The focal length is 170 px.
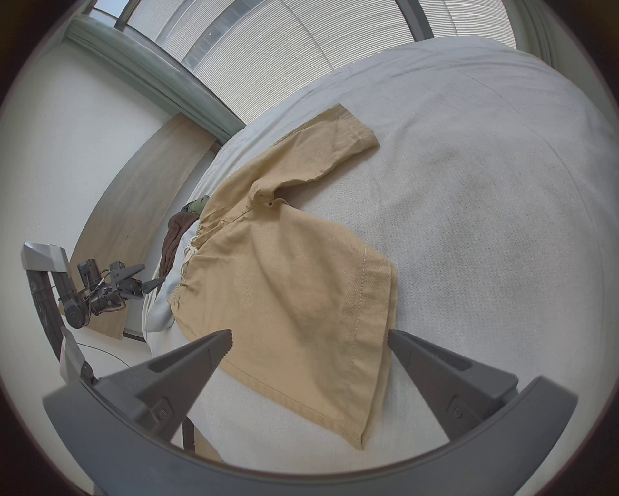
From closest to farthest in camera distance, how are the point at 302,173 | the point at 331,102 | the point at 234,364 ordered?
the point at 234,364, the point at 302,173, the point at 331,102

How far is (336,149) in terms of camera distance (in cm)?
22.1

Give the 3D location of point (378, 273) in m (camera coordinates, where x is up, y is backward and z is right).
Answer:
(-0.019, -0.120, 0.052)

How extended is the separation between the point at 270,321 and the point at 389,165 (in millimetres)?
223

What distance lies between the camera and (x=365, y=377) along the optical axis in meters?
0.096

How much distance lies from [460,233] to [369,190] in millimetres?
101

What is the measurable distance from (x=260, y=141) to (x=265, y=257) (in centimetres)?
50.2

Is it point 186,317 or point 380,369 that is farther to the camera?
point 186,317

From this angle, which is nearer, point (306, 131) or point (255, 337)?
point (255, 337)

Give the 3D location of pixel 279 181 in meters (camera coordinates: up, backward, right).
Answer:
(0.090, -0.217, -0.041)

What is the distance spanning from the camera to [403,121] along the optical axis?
182mm

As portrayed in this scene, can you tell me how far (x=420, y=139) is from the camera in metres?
0.154

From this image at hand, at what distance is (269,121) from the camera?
0.645 metres

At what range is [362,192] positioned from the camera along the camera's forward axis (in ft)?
0.576

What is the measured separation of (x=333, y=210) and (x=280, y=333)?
0.147 meters

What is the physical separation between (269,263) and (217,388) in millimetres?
200

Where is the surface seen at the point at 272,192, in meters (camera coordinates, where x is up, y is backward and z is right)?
(0.077, -0.222, -0.050)

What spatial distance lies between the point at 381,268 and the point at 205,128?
157.7 centimetres

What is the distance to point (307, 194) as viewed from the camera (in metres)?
0.231

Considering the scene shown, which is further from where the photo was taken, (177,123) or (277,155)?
(177,123)

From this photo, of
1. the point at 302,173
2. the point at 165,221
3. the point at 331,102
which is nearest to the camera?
the point at 302,173

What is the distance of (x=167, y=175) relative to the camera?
0.809 meters

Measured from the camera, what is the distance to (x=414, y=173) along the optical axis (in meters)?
0.144
